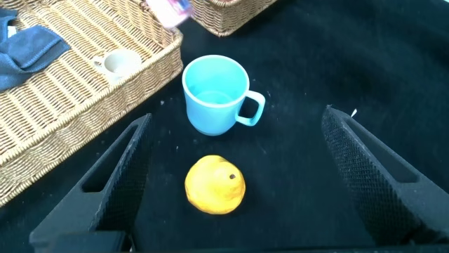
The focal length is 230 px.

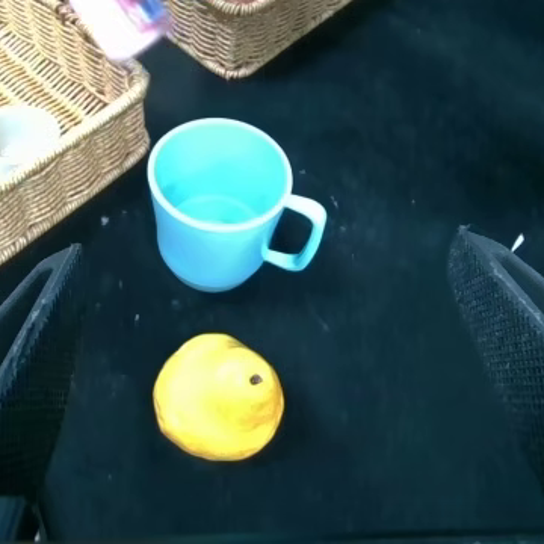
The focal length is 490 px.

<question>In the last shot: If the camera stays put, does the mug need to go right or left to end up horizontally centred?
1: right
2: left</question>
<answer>1</answer>
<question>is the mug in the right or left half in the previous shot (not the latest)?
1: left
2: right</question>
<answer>1</answer>
